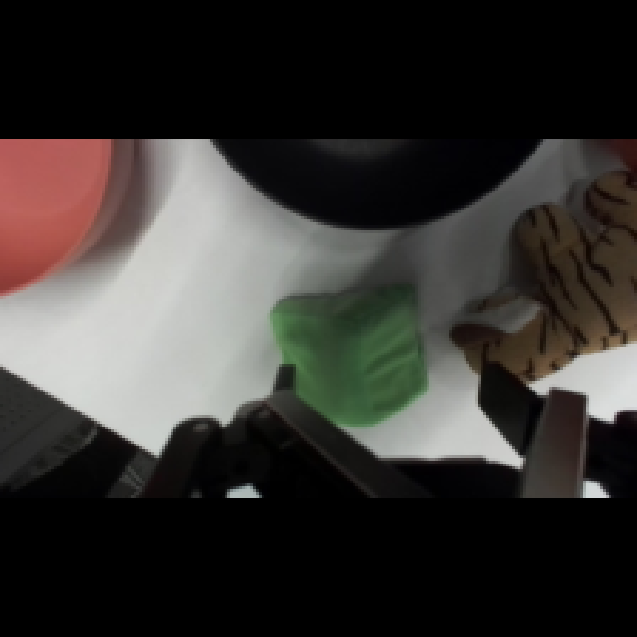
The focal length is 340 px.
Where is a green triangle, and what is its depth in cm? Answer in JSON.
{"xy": [351, 354], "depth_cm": 19.4}
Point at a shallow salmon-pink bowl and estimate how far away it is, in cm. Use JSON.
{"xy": [58, 206], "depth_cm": 21.3}
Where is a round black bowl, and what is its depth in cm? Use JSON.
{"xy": [376, 177], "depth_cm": 20.3}
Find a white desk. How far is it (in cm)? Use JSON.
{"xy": [200, 314], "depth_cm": 23.4}
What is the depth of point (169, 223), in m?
0.218
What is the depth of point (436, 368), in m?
0.249
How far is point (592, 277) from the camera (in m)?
0.176
